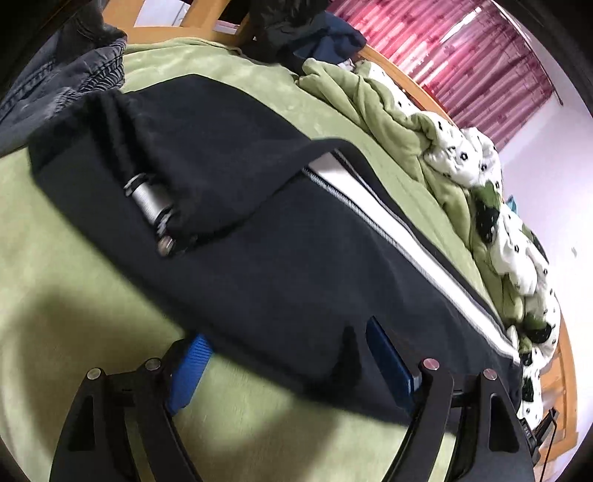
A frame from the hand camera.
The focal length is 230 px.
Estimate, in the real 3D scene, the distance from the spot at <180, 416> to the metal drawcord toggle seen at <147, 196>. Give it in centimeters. 10.7 centimetres
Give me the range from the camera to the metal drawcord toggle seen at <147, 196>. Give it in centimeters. 9.9 centimetres
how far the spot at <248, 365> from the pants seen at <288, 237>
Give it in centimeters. 8.4 centimetres
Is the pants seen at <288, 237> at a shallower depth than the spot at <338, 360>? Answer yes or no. no
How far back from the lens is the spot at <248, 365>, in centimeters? 10.0 centimetres
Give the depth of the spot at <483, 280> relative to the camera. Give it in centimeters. 55.9 centimetres
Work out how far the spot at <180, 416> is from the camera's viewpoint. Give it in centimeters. 7.0 centimetres
